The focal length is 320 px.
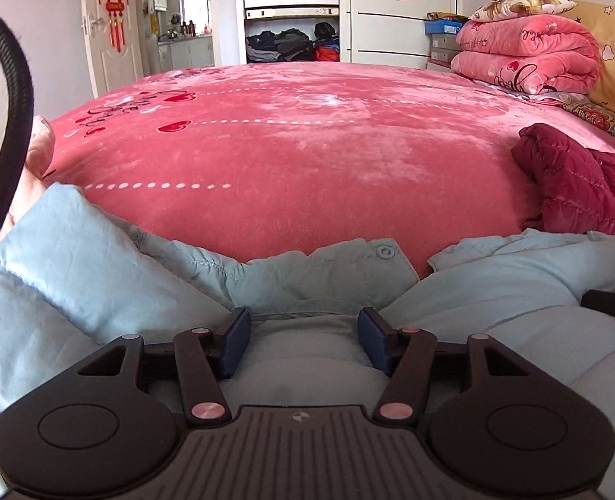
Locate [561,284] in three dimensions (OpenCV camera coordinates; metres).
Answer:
(0.128, 0.018, 0.124)

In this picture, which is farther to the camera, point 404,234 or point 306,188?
point 306,188

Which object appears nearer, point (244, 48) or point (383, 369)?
point (383, 369)

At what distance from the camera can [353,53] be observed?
1.91m

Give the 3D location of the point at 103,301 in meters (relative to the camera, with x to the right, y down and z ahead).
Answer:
(-0.082, 0.021, 0.110)

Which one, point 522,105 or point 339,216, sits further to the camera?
point 522,105

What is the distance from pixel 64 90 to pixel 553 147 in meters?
2.35

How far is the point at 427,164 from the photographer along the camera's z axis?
0.31 metres

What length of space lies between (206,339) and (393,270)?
0.319 ft

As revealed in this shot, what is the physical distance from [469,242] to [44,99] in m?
2.18

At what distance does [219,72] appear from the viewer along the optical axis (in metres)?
1.00

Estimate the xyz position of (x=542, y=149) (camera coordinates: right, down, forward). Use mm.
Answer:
(246, -103, 257)

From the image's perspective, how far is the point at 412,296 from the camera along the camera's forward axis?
0.464 ft

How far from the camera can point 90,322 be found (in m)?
0.11

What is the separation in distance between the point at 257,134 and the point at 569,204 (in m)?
0.34

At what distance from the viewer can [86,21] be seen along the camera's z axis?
4.515ft

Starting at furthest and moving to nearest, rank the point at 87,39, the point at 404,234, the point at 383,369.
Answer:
the point at 87,39 → the point at 404,234 → the point at 383,369

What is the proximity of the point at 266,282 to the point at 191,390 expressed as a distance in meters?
0.09

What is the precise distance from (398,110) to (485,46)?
35.81 inches

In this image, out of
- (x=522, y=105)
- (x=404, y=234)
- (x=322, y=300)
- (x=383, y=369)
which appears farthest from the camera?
(x=522, y=105)

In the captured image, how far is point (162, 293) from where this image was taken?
0.392ft

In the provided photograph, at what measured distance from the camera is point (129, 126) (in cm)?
44.4

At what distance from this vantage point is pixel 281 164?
0.30 metres
